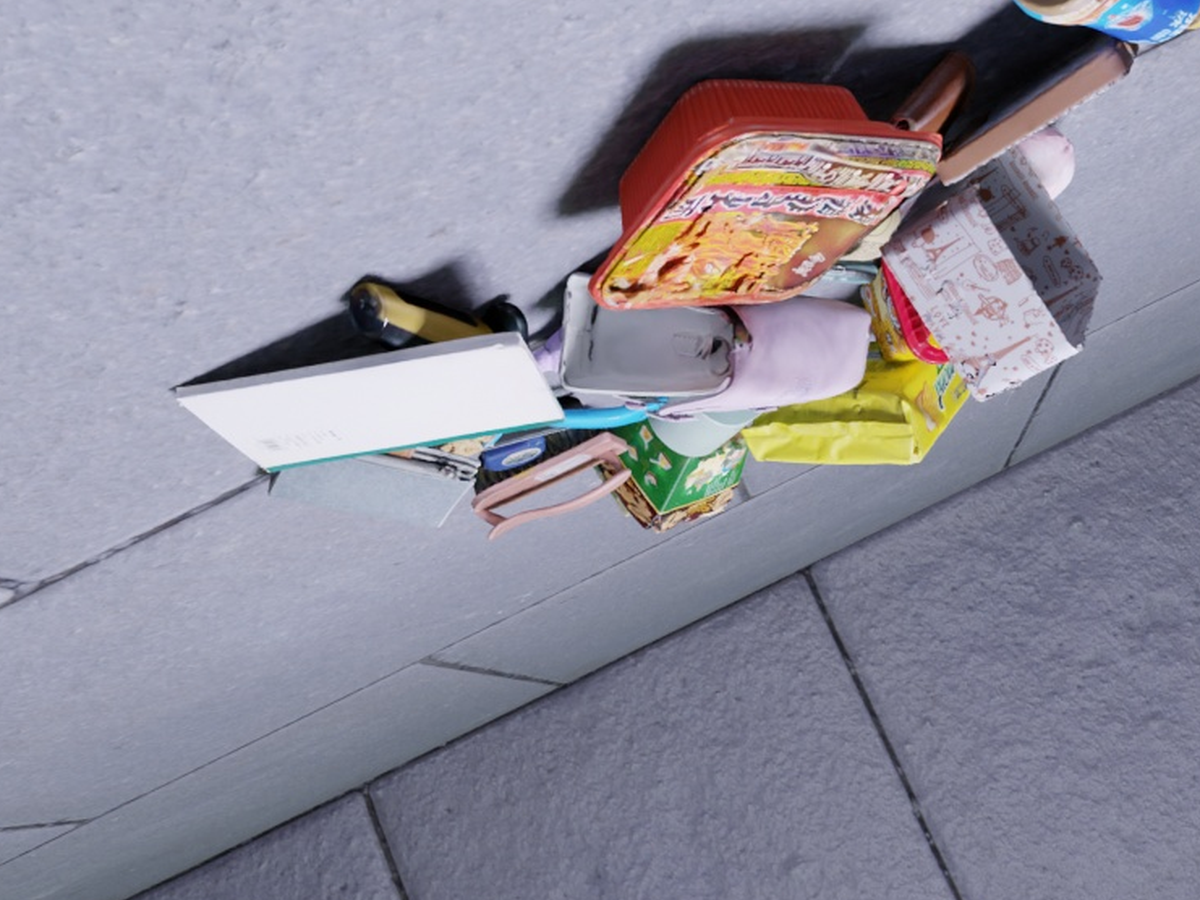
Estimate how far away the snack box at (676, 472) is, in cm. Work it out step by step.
Edges: (620, 456), (748, 456)
Physical span ≈ 11.8 cm
Apparent span = 748 - 620 = 128 px
Focal length ≈ 1490 px
Distance from the camera = focal length * physical span / apparent span = 1490 * 11.8 / 128 = 137.4 cm
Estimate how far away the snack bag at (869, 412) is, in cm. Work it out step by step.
Edges: (759, 416), (955, 416)
Physical span ≈ 18.0 cm
Apparent span = 955 - 759 = 196 px
Distance from the camera = focal length * physical span / apparent span = 1490 * 18.0 / 196 = 136.8 cm
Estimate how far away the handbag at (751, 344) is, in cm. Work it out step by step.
Edges: (548, 340), (865, 372)
Physical span ≈ 22.5 cm
Apparent span = sqrt((865 - 548)^2 + (372 - 340)^2) = 319 px
Distance from the camera = focal length * physical span / apparent span = 1490 * 22.5 / 319 = 105.1 cm
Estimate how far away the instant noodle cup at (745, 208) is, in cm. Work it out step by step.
Edges: (620, 179), (931, 179)
Physical span ≈ 18.3 cm
Apparent span = 931 - 620 = 311 px
Distance from the camera = focal length * physical span / apparent span = 1490 * 18.3 / 311 = 87.7 cm
